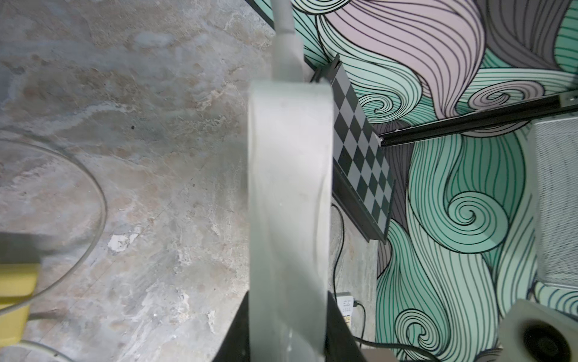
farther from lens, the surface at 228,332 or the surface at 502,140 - The surface at 502,140.
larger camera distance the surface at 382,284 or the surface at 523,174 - The surface at 382,284.
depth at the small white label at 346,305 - 16.1 in.
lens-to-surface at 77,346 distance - 6.0 in.
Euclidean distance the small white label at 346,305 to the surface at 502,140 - 20.1 in.
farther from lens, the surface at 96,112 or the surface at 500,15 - The surface at 500,15.
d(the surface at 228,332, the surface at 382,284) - 25.4 in.
